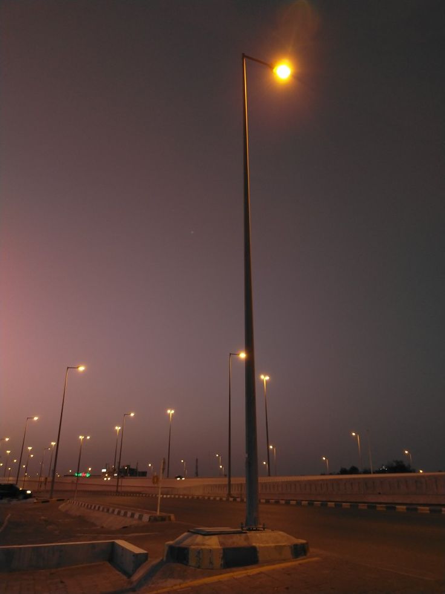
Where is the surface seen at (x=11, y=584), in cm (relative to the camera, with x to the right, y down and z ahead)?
(-367, 499, 787)

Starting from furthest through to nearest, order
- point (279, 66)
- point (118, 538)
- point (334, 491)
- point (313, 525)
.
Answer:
point (334, 491), point (313, 525), point (118, 538), point (279, 66)

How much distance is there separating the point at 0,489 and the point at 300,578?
44.1 metres

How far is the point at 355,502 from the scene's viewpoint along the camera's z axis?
25.8 metres

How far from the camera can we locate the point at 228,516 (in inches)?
749

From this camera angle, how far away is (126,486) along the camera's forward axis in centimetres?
7825

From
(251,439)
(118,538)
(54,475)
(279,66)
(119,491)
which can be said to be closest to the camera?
(251,439)

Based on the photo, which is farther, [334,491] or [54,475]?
[54,475]

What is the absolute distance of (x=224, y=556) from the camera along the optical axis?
262 inches

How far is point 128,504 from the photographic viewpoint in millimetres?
28828

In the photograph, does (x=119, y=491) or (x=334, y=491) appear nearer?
(x=334, y=491)

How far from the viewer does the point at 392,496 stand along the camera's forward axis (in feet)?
81.9

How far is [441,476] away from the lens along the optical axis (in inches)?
864

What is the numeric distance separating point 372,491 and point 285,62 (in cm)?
2454

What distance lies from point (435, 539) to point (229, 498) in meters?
26.4

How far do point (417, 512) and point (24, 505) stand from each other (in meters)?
28.8

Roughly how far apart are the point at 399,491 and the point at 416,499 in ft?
4.39

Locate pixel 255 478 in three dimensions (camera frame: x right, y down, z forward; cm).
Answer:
(58, 318, 795)

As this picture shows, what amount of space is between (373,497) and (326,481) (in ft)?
16.7

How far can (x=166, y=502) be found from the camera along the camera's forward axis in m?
31.9

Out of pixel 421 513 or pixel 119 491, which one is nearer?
pixel 421 513

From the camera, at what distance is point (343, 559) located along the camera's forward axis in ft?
24.1

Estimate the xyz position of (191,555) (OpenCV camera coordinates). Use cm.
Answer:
(-45, 381, 666)
